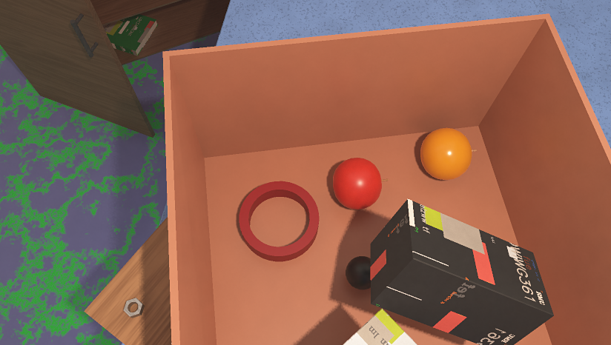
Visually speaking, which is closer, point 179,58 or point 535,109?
point 179,58

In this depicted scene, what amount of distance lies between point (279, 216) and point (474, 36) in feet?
1.039

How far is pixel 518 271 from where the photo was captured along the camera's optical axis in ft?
1.505

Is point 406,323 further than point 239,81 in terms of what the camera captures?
Yes

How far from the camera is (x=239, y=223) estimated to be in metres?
0.659

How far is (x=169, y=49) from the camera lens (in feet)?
5.708

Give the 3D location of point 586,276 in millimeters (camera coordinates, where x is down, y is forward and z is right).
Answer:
(105, 519, 284)

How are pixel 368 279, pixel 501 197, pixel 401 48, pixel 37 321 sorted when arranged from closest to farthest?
pixel 401 48 < pixel 368 279 < pixel 501 197 < pixel 37 321

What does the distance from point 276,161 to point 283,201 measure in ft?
0.193

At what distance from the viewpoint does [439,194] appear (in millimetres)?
683

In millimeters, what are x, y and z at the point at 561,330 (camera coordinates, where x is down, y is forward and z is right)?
(178, 577, 288)

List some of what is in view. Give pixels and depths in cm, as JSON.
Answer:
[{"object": "box", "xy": [457, 278], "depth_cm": 41.9}, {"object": "ball", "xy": [359, 272], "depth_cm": 59.5}, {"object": "nut", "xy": [129, 305], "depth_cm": 60.8}]

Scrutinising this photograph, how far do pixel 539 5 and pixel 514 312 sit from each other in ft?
1.949

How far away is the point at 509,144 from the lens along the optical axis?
645 millimetres

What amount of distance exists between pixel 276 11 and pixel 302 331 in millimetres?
495

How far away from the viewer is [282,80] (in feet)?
1.857

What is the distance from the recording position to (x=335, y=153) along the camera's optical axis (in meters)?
0.706

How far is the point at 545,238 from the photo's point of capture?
1.927 ft
